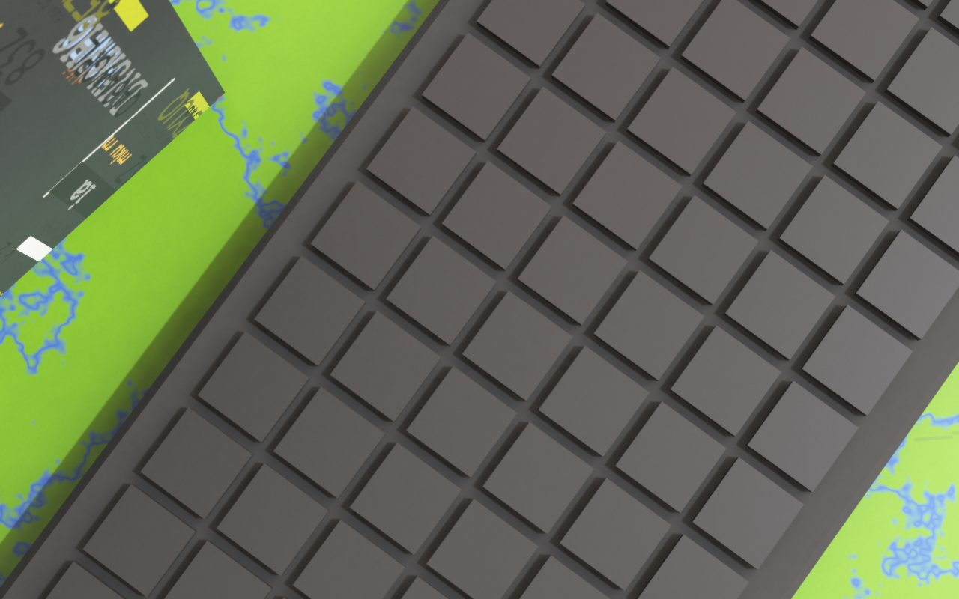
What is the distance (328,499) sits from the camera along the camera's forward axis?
0.395m

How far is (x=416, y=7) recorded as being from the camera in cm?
41.9

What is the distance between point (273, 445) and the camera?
0.396 meters

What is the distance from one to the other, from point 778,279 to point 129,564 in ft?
0.466

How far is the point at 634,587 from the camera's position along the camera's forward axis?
1.290 ft

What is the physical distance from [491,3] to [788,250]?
0.260ft

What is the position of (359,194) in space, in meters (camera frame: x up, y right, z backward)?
(0.021, -0.024, -0.398)

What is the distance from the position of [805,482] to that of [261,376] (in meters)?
0.111

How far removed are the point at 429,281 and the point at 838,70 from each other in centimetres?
9.5

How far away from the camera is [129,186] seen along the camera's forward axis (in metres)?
0.415

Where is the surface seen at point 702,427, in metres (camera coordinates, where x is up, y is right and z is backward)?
(-0.026, 0.045, -0.397)

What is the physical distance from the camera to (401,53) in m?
0.406

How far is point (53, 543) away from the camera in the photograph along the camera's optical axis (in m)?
0.394

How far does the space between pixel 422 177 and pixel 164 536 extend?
89 mm

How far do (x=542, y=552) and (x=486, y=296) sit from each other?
0.053m

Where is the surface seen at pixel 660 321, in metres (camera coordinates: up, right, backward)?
(-0.004, 0.036, -0.396)

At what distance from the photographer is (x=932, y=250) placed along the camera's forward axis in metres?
0.400

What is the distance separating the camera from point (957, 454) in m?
0.410
